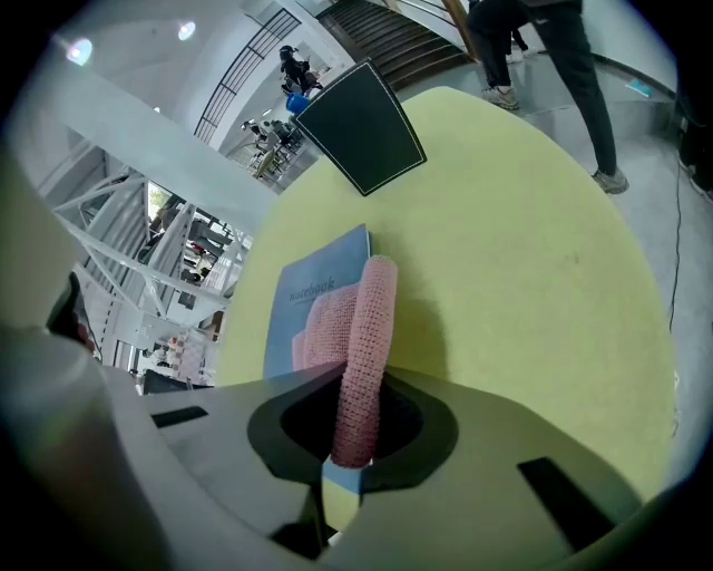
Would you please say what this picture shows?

A gripper is holding a folded piece of pink knitted material above a table with a notebook and a dark container on it.

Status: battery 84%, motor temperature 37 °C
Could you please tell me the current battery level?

The battery level is 84%.

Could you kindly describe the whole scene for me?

A wide-angle view shows a gripper holding pink knitted fabric over a yellow-green table, where a blue notebook and a black container with light stitching sit. Around the table is a bright indoor space with a staircase, white metal framework and ceiling lights. Someone in dark trousers is standing beyond the table.

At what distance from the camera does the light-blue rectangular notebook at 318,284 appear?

Around 159 millimeters

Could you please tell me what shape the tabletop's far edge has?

The far edge of the tabletop is curved.

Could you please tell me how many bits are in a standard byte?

Eight bits

